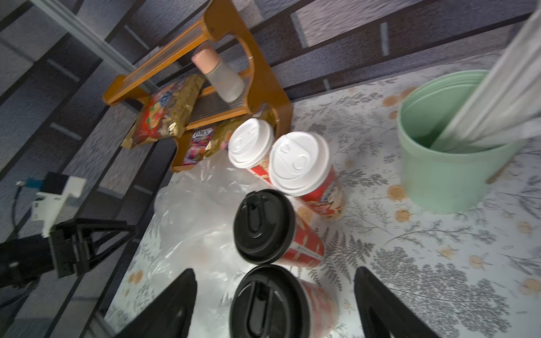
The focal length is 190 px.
### If a lamp at the camera lit two equally pale objects, which would get more light, the bagged cup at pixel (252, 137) or the black lid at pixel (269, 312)?
The black lid

### If the items were numbered upward starting from the bottom of the picture, which of the bagged cup or the black lid gets the smaller number?
The black lid

